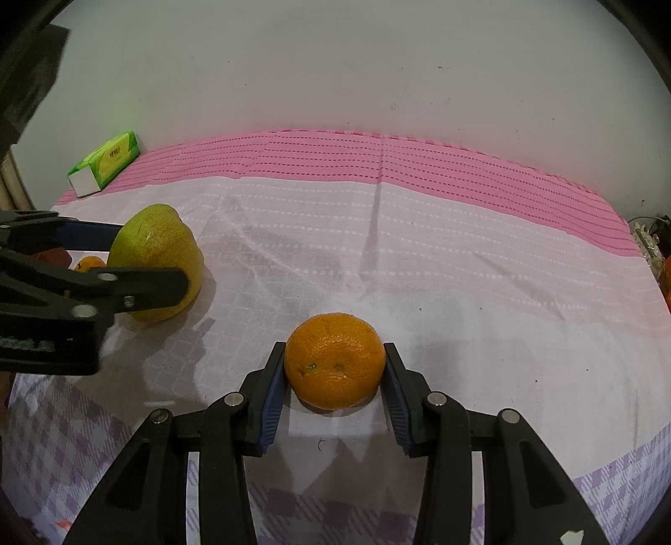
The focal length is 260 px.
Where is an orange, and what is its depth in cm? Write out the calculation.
Position in the image: (334, 354)
Edges: (284, 361), (385, 361)
Size in pixels = 385 - 284 = 101 px
True size ≈ 4.0 cm
Depth = focal length * true size / size in pixels = 260 * 4.0 / 101 = 10.3 cm
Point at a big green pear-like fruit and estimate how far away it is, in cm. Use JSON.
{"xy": [154, 239], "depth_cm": 10.2}
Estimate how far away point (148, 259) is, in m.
0.10
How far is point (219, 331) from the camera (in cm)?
13.3
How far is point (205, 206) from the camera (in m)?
0.21
